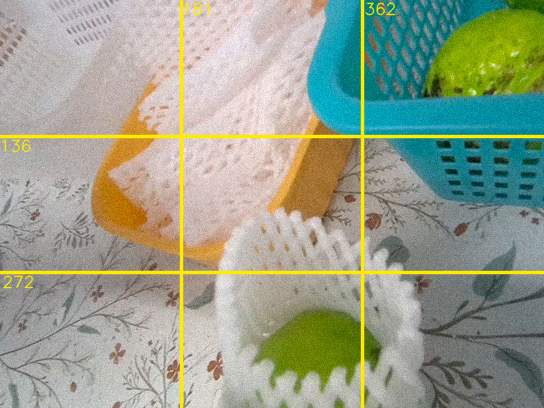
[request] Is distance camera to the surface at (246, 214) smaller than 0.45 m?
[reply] Yes.
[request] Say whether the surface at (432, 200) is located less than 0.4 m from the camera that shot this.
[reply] Yes.
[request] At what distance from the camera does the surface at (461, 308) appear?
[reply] About 0.18 m.
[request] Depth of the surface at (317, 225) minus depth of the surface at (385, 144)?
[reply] About -0.14 m.
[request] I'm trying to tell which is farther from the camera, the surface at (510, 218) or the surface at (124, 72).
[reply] The surface at (124, 72).
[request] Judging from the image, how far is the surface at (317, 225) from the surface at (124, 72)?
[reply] About 0.23 m.
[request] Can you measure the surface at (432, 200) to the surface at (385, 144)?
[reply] About 0.06 m.
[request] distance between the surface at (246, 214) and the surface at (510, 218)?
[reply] About 0.15 m.
